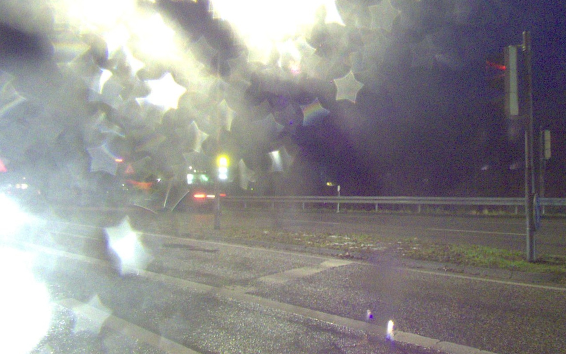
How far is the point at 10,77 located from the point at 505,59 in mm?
27873

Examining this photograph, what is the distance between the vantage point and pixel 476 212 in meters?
18.6

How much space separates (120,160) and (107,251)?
24593 mm

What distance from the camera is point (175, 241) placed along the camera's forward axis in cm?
1122

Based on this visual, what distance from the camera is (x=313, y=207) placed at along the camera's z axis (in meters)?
26.3

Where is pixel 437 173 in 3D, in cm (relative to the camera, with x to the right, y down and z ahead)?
(874, -17, 2452)

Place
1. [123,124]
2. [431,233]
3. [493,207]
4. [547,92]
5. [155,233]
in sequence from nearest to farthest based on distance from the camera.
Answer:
[547,92], [431,233], [155,233], [493,207], [123,124]

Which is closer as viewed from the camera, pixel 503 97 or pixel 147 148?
pixel 503 97

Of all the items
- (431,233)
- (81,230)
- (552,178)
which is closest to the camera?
(431,233)

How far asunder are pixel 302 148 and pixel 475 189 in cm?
3347

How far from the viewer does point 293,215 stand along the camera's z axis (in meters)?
20.4

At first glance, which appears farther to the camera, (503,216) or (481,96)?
(503,216)

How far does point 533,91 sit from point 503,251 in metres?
2.69

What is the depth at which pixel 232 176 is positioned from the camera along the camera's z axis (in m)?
77.1

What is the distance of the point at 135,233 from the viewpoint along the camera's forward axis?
42.5ft

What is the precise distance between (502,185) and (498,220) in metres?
8.21

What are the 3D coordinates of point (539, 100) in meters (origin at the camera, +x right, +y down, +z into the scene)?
(4.05, -1.17, 6.76)

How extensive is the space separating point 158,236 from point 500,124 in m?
8.89

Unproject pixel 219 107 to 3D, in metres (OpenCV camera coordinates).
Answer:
(-1.75, -1.89, 12.49)

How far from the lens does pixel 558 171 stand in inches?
996

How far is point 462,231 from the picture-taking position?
39.3 feet

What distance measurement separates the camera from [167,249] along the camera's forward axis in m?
9.77

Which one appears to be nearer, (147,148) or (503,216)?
(503,216)
